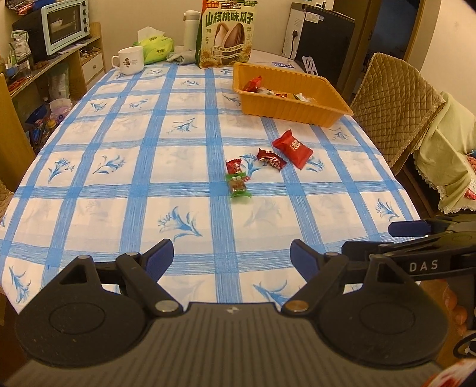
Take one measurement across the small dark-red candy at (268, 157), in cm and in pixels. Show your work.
True size: about 5.0 cm
Edges: (258, 152), (284, 165)
Apparent size = sqrt((284 - 258)^2 + (165 - 152)^2) = 29 px
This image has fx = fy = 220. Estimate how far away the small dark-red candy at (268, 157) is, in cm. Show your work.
Depth = focal length * true size / apparent size = 220 * 5.0 / 29 = 37.9 cm
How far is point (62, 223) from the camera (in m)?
0.250
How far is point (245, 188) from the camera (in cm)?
31.4
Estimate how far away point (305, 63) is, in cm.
61.6
